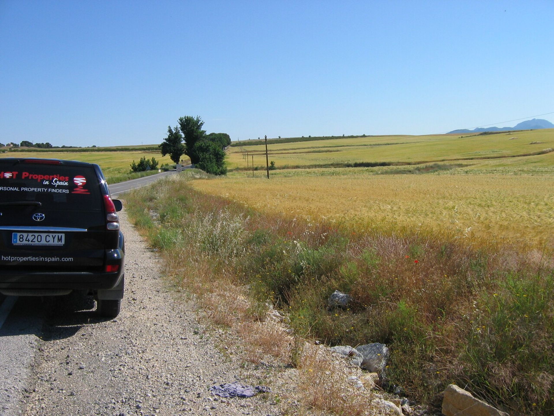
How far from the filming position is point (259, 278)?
8.23 meters

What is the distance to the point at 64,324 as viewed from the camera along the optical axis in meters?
5.57

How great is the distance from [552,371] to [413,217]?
34.3ft

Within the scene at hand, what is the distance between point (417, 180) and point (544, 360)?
40058mm

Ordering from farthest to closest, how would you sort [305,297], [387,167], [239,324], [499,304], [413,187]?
[387,167] > [413,187] > [305,297] > [239,324] > [499,304]

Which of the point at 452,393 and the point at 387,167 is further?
the point at 387,167

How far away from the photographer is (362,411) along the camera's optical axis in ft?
12.4

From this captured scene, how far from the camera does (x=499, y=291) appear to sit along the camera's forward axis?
507cm

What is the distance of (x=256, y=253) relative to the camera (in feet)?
31.1

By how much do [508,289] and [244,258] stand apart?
5.45 meters

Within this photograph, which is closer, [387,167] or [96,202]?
[96,202]

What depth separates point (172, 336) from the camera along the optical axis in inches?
204

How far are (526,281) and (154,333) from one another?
4.33 meters

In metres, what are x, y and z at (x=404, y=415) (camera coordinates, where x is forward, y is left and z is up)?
(4.13, -1.19, -1.93)

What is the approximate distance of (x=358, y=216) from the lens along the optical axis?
45.8 ft

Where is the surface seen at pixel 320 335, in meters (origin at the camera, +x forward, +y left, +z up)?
(5.89, -0.58, -1.70)

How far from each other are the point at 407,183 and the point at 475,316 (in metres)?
32.8

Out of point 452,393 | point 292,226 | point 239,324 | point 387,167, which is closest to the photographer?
point 452,393

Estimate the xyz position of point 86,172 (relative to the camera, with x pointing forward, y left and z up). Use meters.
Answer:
(5.43, 2.34, 0.43)

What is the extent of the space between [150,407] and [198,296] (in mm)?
3142

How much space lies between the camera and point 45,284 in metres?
5.09

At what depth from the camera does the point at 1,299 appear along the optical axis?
6.30m
